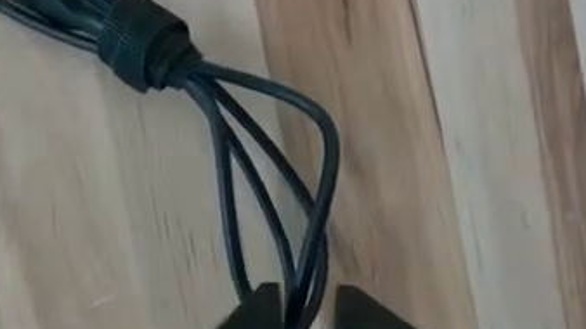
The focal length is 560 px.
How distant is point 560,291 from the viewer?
0.161 meters

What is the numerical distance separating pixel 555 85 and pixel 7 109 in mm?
148

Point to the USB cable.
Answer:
[224,134]

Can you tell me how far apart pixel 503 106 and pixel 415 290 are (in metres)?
0.057

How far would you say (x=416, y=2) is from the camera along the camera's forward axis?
15.9cm

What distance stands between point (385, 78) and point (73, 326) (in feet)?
0.346

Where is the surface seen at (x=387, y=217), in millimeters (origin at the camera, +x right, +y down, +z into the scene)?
(25, 15, 154)

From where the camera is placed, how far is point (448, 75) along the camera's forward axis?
0.524 feet

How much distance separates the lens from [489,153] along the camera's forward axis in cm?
16.0

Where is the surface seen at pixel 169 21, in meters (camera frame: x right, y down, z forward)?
(-0.028, -0.032, 0.128)

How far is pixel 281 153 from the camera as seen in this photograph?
147mm

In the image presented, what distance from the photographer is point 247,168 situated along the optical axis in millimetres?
145

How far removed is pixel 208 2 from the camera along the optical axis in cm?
15.0

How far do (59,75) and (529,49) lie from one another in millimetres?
127

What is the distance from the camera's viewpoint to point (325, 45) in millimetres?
154

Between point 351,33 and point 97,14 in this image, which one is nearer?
point 97,14
